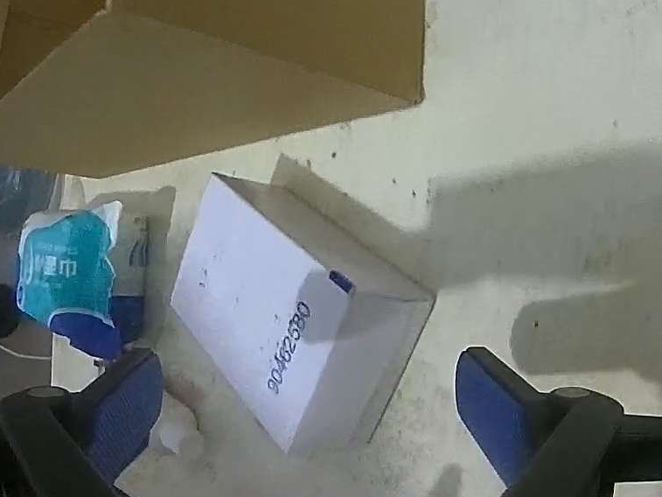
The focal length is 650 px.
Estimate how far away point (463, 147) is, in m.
0.20
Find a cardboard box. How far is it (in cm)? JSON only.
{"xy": [313, 327], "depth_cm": 20.1}
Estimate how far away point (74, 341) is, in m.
0.33
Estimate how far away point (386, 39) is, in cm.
20.8
